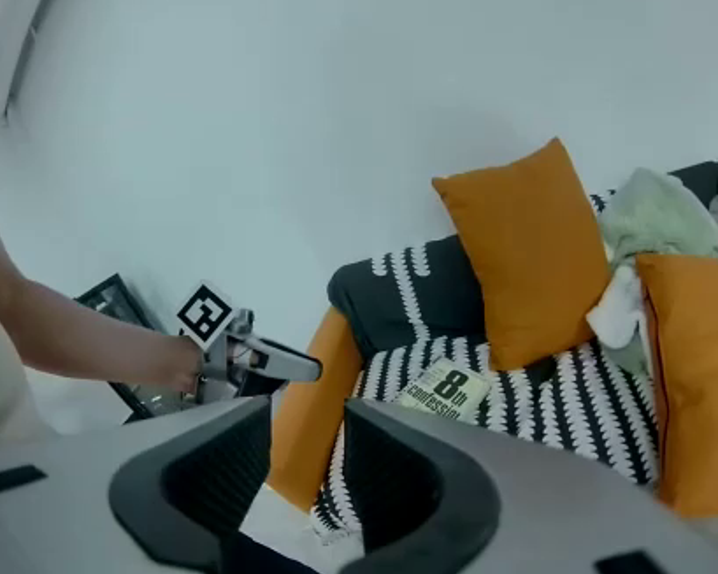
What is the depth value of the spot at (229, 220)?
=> 0.885 meters.
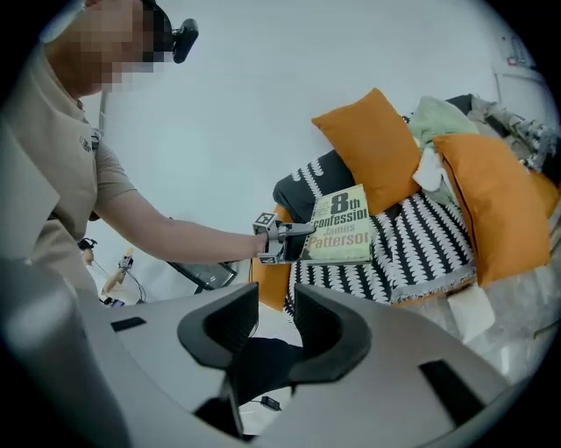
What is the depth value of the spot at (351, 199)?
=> 0.369 meters.
